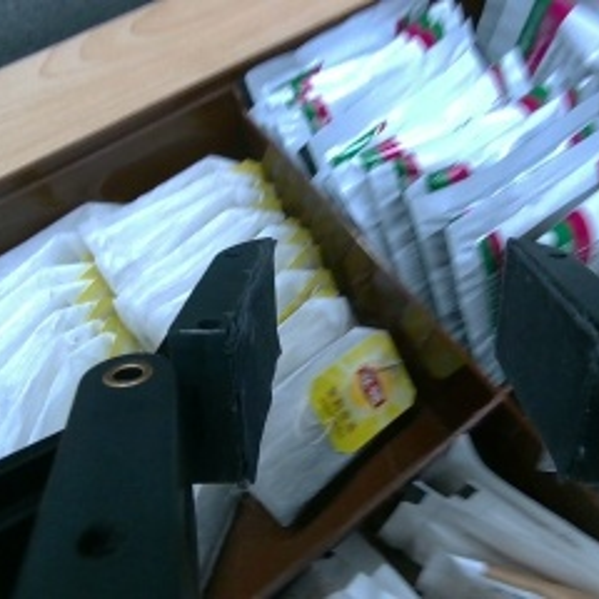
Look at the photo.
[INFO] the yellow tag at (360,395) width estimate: 2.9 centimeters.
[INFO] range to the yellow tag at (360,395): 16.2 centimeters.
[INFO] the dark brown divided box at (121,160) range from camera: 16.5 centimeters.
